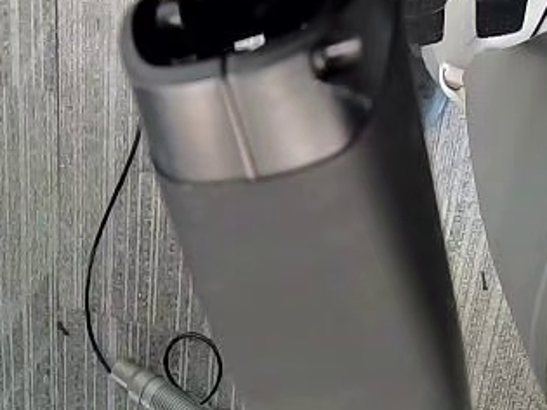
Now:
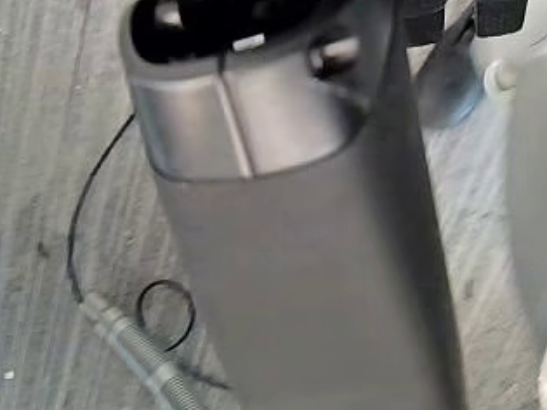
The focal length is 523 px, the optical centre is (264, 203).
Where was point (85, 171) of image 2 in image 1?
[87, 243]
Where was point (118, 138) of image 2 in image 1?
[113, 204]
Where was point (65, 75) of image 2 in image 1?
[49, 157]
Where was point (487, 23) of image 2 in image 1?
on the gripper
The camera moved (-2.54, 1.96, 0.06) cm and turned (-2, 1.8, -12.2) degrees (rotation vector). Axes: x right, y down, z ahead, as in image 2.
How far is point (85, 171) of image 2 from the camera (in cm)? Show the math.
Match in image 1: (87, 243)
Lens distortion: small
Corrected for the turn = (87, 243) rotated by (2, -1.8, 12.2) degrees = (66, 185)
Shift in x = 66 − 85 = -19 px
Pixels from centre = 66 − 264 = -198 px
Depth = (focal length × move right − pixels from centre × move ahead) ÷ shift = (523 × (-2.54) − (-198) × 0.06) ÷ (-19) = (-1328.42 − (-11.88)) ÷ (-19) = -1316.54 ÷ (-19) = 69.3 cm
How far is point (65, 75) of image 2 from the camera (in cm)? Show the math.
Match in image 1: (49, 157)
Lens distortion: small
Corrected for the turn = (49, 157) rotated by (2, -1.8, 12.2) degrees = (45, 91)
Shift in x = 45 − 65 = -20 px
Pixels from centre = 45 − 264 = -219 px
Depth = (focal length × move right − pixels from centre × move ahead) ÷ shift = (523 × (-2.54) − (-219) × 0.06) ÷ (-20) = (-1328.42 − (-13.14)) ÷ (-20) = -1315.28 ÷ (-20) = 65.8 cm
